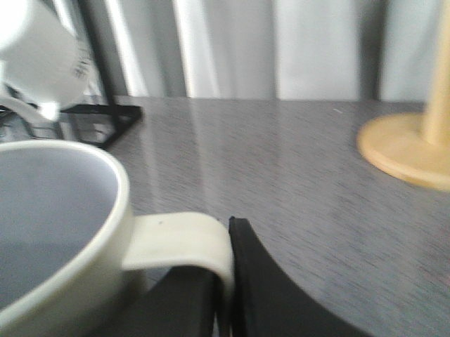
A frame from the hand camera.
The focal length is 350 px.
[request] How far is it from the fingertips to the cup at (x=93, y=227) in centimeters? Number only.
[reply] 4.7
